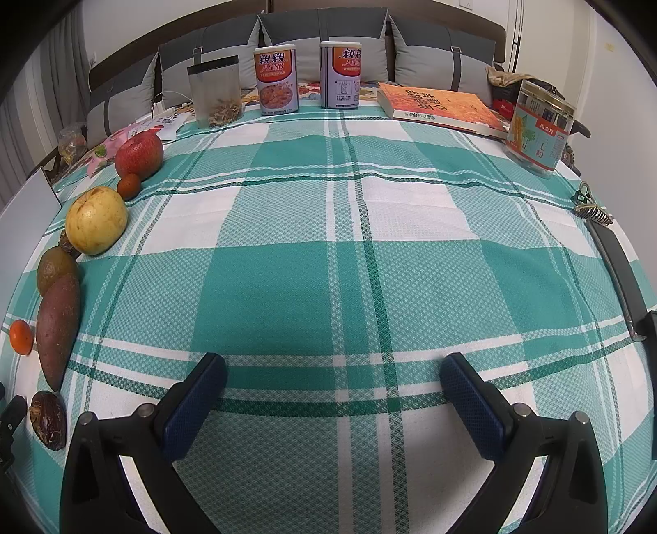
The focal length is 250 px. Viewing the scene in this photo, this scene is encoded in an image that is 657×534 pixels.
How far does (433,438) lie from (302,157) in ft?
0.799

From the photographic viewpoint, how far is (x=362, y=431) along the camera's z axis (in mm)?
92

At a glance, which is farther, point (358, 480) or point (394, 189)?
point (394, 189)

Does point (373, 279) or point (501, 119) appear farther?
point (501, 119)

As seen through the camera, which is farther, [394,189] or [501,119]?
[501,119]

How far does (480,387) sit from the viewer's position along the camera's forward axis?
75 mm

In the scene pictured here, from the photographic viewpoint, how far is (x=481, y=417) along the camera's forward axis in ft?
0.219

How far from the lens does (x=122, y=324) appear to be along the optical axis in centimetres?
11.8

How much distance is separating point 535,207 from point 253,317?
271 mm

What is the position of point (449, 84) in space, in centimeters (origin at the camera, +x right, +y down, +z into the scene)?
(54.3, -91.8, 80.2)

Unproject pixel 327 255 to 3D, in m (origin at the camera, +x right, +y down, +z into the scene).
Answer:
(-0.003, -0.016, 0.148)

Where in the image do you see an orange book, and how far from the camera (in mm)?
(442, 104), 310 mm

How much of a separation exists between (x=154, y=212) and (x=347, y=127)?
0.793 feet

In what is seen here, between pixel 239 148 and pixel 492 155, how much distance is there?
1.045 ft

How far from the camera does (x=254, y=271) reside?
0.141 metres

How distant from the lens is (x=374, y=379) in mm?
106

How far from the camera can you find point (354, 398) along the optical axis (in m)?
0.101

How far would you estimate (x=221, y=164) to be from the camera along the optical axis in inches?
8.85

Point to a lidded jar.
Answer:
[538, 127]

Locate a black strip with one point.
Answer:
(616, 262)
